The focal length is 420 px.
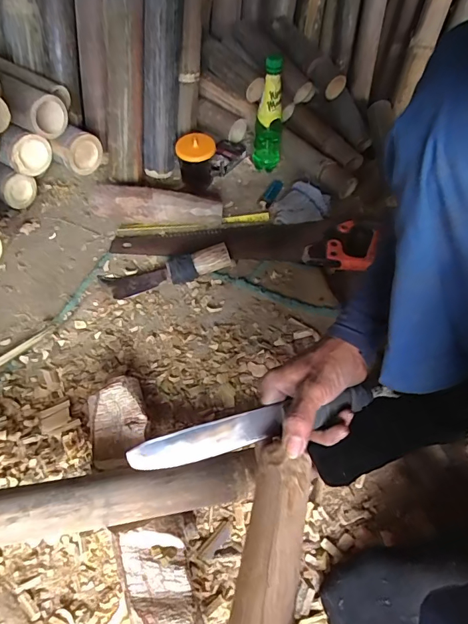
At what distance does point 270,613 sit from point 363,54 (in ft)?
3.484

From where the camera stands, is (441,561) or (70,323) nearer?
(441,561)

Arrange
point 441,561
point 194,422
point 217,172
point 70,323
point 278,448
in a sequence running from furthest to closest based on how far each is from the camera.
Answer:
point 217,172 → point 70,323 → point 194,422 → point 441,561 → point 278,448

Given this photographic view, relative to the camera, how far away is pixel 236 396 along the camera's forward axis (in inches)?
24.44

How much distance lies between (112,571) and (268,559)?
0.849 ft

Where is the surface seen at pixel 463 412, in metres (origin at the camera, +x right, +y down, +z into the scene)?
(0.255, 0.111, 0.467)

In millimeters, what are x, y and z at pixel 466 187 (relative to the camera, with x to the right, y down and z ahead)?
(137, -73, 247)

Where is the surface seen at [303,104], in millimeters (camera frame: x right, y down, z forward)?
(158, -470, 953)

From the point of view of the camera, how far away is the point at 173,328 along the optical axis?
691 mm

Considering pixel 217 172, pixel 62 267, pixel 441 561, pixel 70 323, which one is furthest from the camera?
pixel 217 172

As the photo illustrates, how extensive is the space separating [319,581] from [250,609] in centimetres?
20.7

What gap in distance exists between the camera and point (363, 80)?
3.089 feet

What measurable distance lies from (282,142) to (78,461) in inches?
28.10

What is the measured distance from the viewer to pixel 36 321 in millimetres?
703

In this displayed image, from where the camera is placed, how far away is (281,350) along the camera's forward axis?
664 mm

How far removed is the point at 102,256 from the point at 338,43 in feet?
2.402

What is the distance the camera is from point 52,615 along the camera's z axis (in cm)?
47.1

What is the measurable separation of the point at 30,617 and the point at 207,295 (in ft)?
1.593

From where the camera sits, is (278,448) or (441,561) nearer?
(278,448)

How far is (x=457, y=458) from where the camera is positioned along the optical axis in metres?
0.558

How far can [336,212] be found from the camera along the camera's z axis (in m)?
0.837

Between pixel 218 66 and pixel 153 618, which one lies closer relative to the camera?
pixel 153 618

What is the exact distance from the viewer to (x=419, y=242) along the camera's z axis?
0.939 ft
